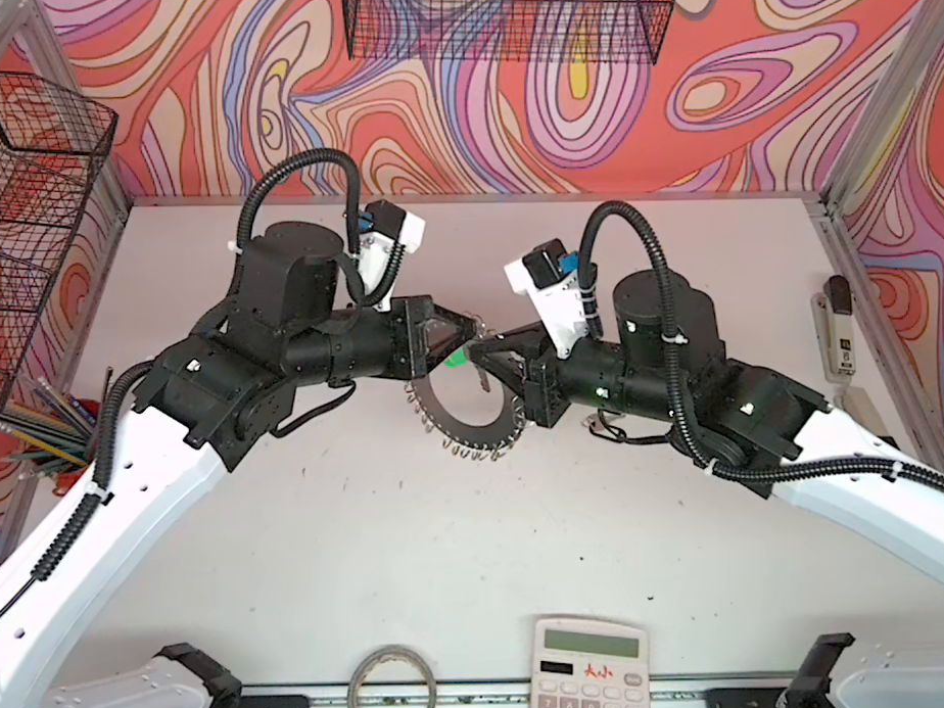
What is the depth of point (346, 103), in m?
1.151
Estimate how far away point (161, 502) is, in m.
0.458
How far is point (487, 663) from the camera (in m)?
0.787
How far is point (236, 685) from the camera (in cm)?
66.9
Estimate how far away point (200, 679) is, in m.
0.639
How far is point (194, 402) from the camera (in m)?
0.480
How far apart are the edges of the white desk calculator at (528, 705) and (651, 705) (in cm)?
12.2
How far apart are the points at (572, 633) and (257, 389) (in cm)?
48.0
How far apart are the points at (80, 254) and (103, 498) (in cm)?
83.2
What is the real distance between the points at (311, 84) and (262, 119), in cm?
10.9
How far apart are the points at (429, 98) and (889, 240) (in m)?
0.740
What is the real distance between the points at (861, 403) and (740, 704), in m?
0.412
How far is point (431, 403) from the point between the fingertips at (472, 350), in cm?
8.8
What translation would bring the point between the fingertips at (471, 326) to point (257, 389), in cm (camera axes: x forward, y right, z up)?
-18.3, -14.7, -2.9
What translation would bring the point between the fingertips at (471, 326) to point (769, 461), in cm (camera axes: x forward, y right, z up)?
-16.9, 19.9, -8.0
